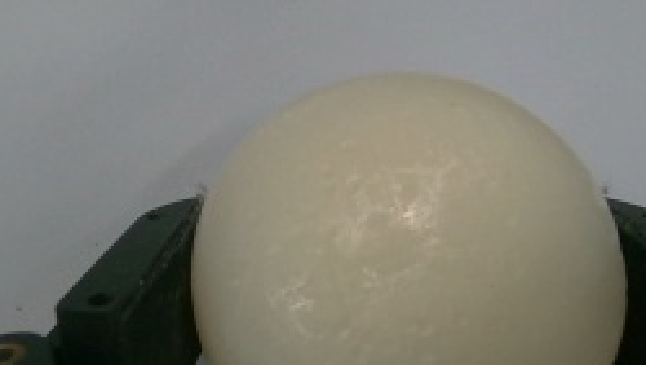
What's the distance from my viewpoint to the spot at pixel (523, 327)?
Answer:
6.8 cm
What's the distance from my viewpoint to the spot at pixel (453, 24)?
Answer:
13.9 cm
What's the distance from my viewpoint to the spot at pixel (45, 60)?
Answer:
13.4 cm
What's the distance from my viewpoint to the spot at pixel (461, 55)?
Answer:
13.5 cm
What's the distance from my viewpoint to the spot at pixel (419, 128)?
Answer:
7.8 cm
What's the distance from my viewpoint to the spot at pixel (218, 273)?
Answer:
7.6 cm
